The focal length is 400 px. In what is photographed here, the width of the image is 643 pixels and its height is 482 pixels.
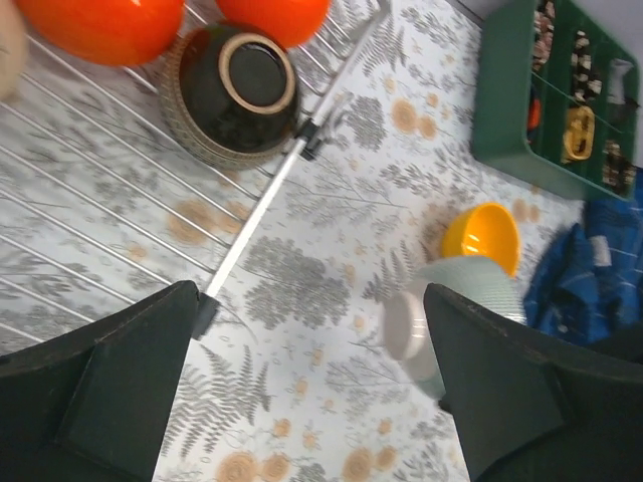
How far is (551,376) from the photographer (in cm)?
7.0

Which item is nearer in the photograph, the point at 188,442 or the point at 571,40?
the point at 188,442

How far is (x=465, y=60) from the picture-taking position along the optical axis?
0.53 metres

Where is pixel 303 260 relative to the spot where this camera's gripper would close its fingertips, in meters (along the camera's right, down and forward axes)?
(-0.009, -0.002, 0.253)

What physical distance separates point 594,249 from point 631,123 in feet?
0.69

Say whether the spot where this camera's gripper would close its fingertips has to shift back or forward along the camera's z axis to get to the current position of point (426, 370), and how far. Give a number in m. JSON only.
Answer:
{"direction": "forward", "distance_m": 0.099}

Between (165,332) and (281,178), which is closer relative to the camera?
(165,332)

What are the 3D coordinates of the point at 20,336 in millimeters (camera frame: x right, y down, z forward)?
(-212, 67, 281)

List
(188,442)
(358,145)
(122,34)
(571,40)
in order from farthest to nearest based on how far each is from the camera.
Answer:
(571,40) > (358,145) > (188,442) > (122,34)

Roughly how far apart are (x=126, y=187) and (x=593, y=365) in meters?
0.33

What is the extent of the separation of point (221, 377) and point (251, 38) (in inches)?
11.00

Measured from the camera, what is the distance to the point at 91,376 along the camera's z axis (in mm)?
83

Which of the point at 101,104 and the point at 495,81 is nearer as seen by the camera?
the point at 101,104

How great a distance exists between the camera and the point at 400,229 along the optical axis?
47.1cm

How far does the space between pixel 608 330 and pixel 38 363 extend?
2.514ft

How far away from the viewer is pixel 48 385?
70 mm

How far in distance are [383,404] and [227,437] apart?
18.8 cm

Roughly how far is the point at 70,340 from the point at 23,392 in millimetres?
27

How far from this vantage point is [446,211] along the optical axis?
20.22 inches

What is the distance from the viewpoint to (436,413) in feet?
1.66

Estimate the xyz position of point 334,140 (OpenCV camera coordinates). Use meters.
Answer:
(0.022, -0.112, 0.422)

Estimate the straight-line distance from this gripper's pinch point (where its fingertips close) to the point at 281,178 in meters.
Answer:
0.18

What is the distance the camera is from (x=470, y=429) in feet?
0.35

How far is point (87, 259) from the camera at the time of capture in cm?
30.3

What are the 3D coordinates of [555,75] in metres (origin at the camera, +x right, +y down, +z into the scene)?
(0.346, -0.242, 0.557)

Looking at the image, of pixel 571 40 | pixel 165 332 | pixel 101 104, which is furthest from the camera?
pixel 571 40

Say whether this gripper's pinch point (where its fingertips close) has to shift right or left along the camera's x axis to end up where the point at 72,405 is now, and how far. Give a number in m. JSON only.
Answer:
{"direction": "left", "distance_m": 0.046}
